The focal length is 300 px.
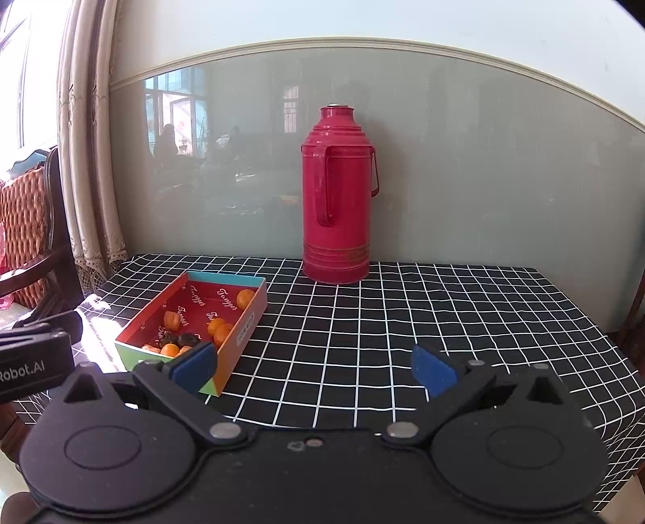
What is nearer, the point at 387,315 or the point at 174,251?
the point at 387,315

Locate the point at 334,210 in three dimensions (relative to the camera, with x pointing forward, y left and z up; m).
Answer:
(0.560, -0.037, 0.121)

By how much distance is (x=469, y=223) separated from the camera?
26.64 inches

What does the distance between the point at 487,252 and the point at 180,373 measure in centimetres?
78.8

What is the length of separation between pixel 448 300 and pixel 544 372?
20.44 inches

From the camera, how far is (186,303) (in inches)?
21.33

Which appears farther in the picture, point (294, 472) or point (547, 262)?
point (547, 262)

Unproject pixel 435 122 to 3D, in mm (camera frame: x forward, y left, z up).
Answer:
(594, -279, 351)

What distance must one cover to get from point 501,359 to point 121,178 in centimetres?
102.8

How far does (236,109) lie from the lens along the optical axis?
0.64 m

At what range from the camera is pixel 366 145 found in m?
0.53

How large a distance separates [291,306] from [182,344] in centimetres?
21.7

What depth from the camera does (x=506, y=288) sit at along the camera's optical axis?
0.58 meters

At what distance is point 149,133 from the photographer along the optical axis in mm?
677

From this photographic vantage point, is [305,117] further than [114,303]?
Yes

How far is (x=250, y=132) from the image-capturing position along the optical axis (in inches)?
25.87

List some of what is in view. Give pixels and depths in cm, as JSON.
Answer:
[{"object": "black-and-white tablecloth", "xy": [443, 322], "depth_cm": 48.6}]

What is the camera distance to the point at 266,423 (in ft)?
1.02
